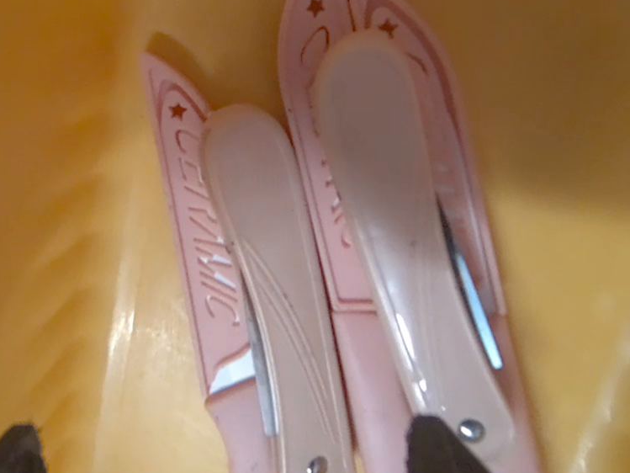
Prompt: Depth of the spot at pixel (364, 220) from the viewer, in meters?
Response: 0.140

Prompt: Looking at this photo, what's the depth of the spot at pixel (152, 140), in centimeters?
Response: 14.5

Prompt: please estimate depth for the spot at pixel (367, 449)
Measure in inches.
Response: 6.6

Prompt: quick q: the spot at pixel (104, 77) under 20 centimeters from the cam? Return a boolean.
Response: True

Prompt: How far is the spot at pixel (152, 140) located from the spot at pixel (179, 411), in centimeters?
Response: 7.6

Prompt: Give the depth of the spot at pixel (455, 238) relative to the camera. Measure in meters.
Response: 0.150

